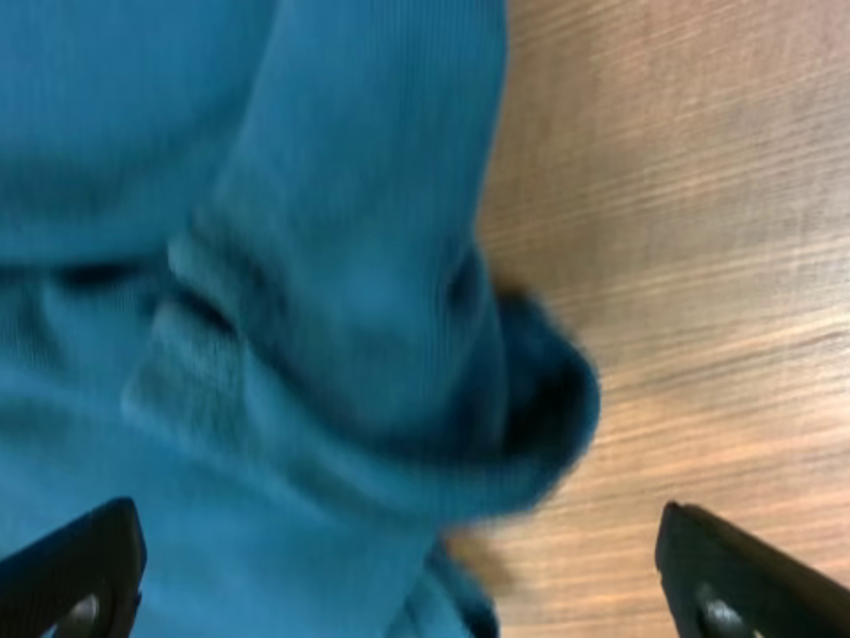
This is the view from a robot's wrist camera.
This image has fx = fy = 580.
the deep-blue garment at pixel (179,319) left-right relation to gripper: left
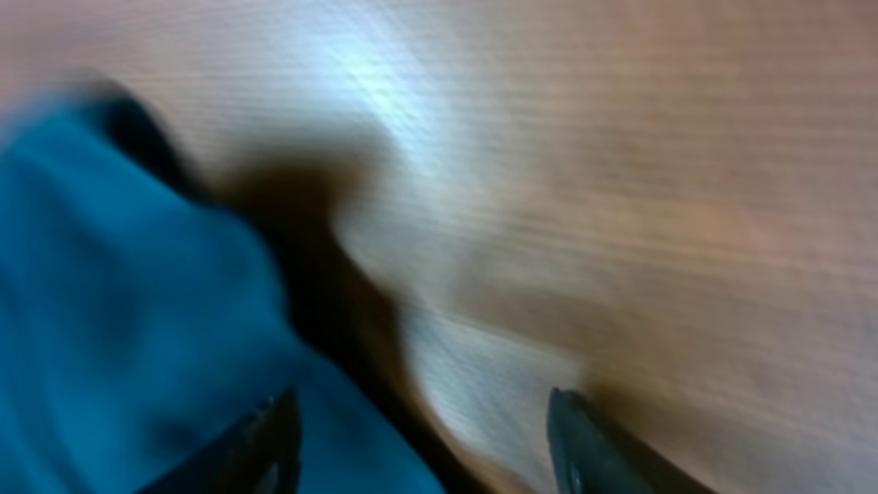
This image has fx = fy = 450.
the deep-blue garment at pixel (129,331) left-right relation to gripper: left
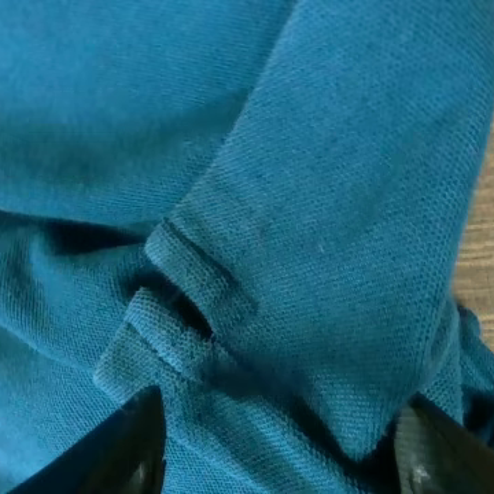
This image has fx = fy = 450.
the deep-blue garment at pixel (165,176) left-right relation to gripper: left
